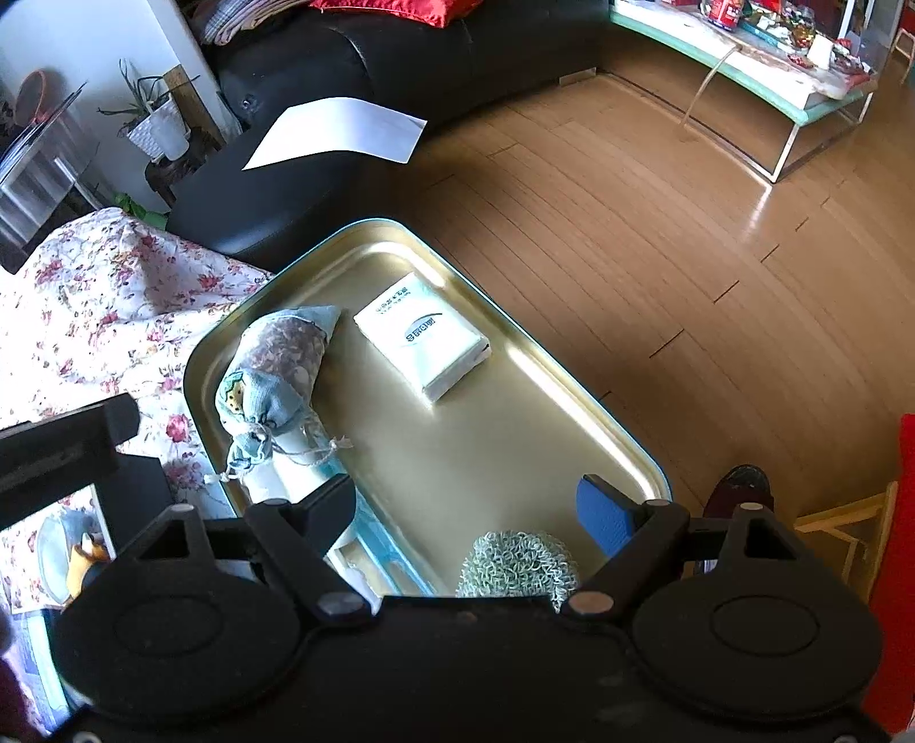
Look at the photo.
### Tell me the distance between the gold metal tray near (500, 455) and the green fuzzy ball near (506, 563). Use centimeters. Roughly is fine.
7 centimeters

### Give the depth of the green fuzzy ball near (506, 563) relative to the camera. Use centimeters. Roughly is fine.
17 centimeters

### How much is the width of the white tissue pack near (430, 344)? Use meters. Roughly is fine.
0.05 meters

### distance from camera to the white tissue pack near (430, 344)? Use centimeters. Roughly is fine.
24 centimeters

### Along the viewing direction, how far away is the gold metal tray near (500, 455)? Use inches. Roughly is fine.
9 inches

